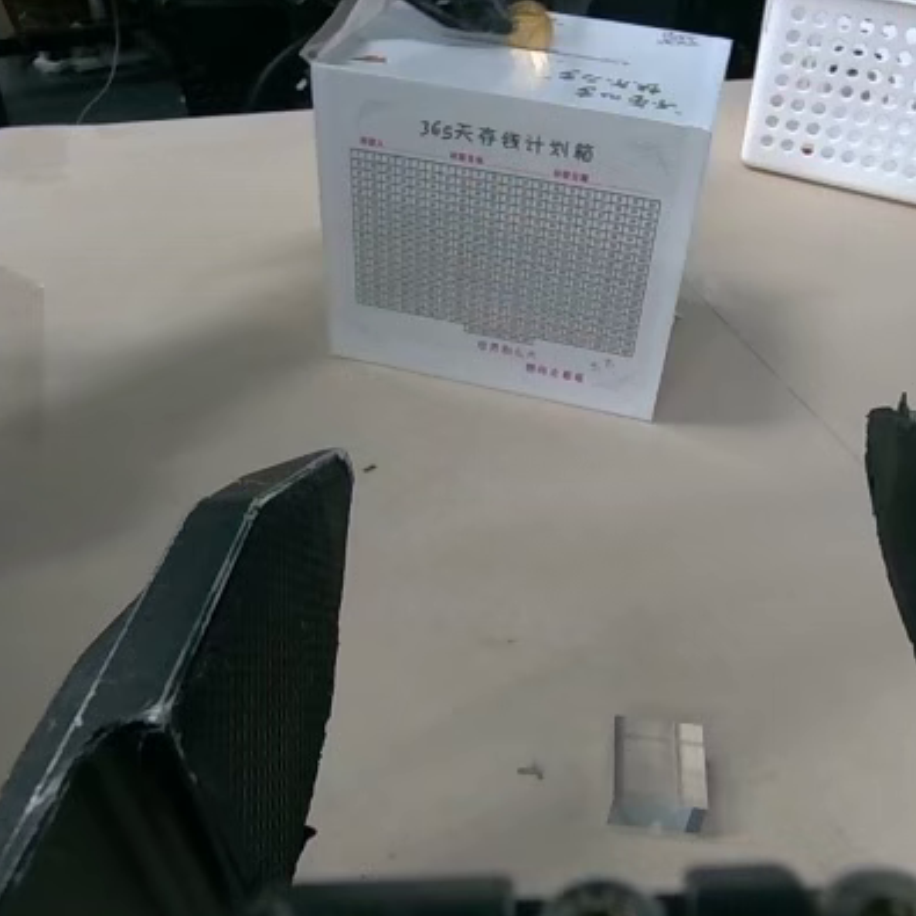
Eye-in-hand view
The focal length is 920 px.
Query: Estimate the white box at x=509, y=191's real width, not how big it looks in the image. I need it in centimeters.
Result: 16.4 centimeters
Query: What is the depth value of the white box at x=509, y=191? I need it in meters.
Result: 0.378 meters
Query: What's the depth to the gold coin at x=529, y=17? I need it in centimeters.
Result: 42.9 centimeters
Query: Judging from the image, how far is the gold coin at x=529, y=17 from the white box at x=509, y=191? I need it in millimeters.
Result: 107 millimeters
